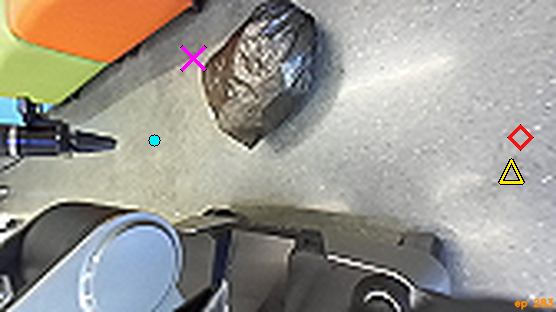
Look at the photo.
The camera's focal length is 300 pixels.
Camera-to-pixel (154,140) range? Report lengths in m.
1.263 m, roughly.
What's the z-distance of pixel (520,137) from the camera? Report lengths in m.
0.578 m, roughly.
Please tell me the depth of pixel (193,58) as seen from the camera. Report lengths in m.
I'd say 1.137 m.
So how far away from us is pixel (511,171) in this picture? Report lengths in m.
Close to 0.584 m.
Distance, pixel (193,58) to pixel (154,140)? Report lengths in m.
Estimated: 0.391 m.
